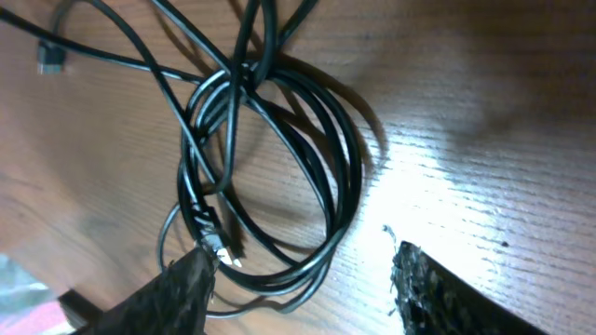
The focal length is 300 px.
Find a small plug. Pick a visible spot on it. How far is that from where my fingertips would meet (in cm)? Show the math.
Where the fingertips would meet: at (294, 276), depth ~ 9.5 cm
Small plug: at (50, 52), depth ~ 21.6 cm
Forward = object depth - fingertip depth = 21.6 - 9.5 = 12.1 cm
Right of the fingertips ~ -17.7 cm
Down from the fingertips ~ -11.7 cm
Total distance = sqrt(forward**2 + right**2 + down**2) = sqrt(12.1**2 + (-17.7)**2 + (-11.7)**2) = 24.4 cm
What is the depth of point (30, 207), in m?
0.407
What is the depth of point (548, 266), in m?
0.108
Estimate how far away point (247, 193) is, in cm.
17.4
